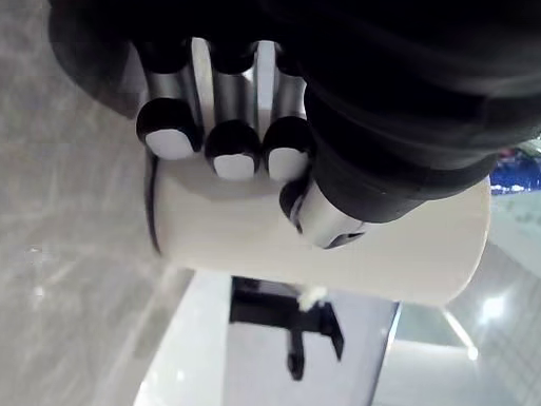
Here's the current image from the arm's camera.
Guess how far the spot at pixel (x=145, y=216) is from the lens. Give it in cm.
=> 12.5
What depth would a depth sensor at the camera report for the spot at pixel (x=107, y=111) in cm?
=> 9.2
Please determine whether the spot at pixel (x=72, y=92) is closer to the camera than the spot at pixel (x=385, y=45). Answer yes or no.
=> No
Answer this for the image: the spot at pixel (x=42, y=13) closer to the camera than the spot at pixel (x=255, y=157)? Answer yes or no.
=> Yes
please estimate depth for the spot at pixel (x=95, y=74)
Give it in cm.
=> 8.5
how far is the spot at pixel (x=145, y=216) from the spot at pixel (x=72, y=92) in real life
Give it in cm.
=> 5.7
